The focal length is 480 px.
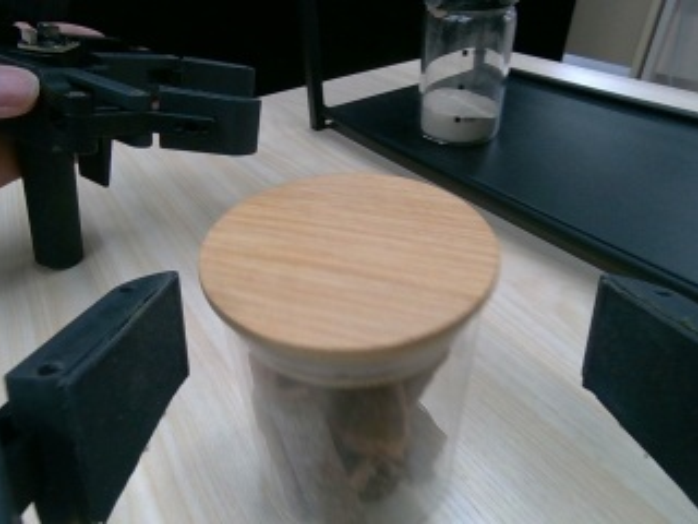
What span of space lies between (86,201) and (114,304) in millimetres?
273

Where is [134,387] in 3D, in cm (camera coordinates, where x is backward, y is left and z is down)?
(-7.2, 3.3, 1.9)

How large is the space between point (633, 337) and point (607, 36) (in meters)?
1.890

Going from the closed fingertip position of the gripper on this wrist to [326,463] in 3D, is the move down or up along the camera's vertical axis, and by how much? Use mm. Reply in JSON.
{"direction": "down", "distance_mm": 42}

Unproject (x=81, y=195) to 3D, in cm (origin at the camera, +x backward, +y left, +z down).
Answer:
(-31.6, 18.1, -4.5)

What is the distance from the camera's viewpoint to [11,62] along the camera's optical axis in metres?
0.181

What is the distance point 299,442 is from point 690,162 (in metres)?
0.312

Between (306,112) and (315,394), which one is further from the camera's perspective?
(306,112)

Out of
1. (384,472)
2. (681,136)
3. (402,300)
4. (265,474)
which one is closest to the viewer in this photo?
(402,300)

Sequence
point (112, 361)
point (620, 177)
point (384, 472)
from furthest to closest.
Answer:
point (620, 177) > point (384, 472) > point (112, 361)

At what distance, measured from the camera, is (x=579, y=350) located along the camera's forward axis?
0.639ft

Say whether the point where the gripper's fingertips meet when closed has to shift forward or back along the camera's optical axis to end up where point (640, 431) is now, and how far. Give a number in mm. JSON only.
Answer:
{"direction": "back", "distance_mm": 28}

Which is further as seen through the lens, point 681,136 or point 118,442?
point 681,136

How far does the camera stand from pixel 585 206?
265mm

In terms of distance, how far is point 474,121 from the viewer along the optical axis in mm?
322

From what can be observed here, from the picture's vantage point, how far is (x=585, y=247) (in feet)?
0.778

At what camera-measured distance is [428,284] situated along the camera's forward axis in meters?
0.096

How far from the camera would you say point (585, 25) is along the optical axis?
1.649 meters

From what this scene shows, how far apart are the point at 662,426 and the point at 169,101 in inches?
7.20

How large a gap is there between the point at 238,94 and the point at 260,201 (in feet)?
0.564

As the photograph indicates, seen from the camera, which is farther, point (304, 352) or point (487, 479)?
point (487, 479)

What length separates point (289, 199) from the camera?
12.2cm

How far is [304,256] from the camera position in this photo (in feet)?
0.340

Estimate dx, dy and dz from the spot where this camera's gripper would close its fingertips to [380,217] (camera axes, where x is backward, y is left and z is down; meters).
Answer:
(-0.003, -0.001, -0.017)

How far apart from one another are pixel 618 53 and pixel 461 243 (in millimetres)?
1859

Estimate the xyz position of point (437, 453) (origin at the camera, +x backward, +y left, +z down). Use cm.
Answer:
(-12.4, -2.3, 5.0)

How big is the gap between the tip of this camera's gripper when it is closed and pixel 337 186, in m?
0.032
